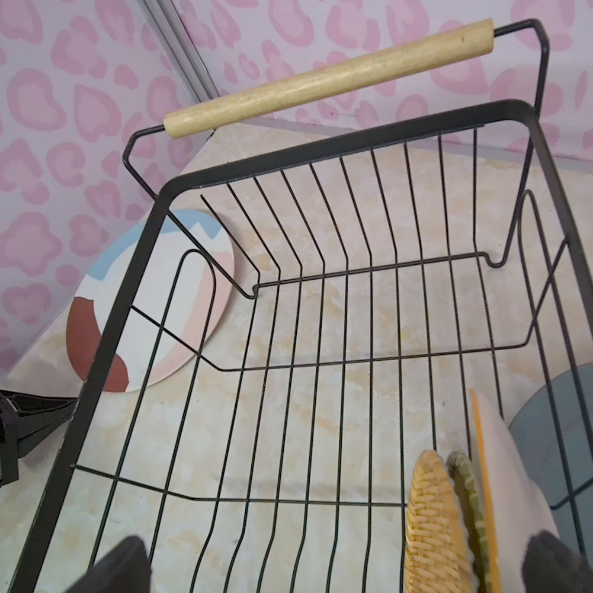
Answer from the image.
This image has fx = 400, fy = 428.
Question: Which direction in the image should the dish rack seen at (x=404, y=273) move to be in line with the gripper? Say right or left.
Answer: left

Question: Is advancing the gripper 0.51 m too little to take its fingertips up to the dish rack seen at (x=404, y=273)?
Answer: No.

